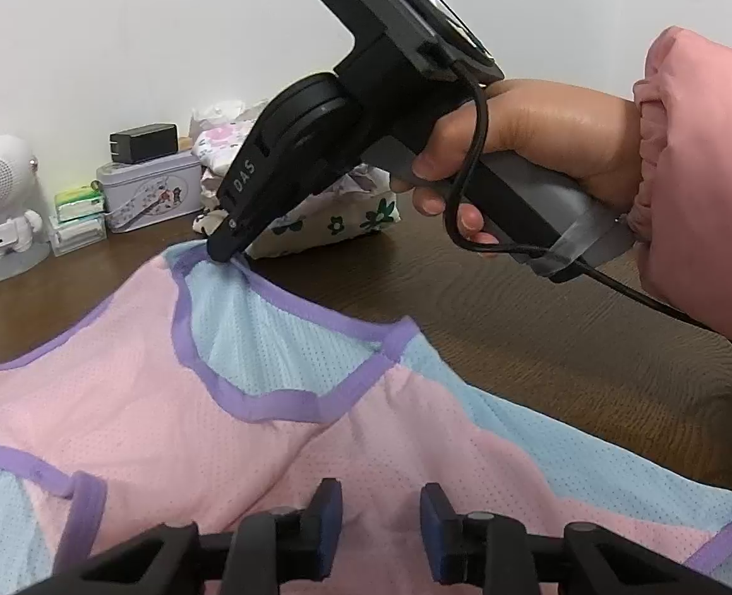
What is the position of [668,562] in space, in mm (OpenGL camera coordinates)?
(57, -47, -65)

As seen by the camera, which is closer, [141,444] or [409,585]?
[409,585]

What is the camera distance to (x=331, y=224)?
1.162 ft

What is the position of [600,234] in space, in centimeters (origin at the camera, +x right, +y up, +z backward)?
(9.7, 3.0, -18.2)

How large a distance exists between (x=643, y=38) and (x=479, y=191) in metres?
1.138

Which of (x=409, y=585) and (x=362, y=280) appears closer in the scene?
(x=409, y=585)

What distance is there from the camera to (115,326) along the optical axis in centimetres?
25.8

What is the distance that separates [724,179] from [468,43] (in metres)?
0.107

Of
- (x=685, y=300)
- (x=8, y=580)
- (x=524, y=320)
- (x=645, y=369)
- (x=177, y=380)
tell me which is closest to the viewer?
(x=8, y=580)

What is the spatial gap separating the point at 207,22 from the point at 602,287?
491 millimetres

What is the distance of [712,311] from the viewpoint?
6.33 inches

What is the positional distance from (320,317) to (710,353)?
0.275 meters

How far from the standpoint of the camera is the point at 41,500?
0.494ft

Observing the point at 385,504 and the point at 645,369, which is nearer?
the point at 385,504

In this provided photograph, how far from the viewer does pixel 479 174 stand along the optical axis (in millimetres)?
193

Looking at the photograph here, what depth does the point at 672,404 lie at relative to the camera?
225mm

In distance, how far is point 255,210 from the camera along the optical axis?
22.5 centimetres

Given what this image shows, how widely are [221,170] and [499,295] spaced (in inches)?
8.53

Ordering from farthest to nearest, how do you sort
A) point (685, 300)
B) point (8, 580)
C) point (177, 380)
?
point (177, 380) > point (685, 300) > point (8, 580)

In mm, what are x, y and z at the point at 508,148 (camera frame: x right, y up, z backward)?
(57, 63, -182)

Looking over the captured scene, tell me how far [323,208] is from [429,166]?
0.151m

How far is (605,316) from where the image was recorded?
1.010 ft

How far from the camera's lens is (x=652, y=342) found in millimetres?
282
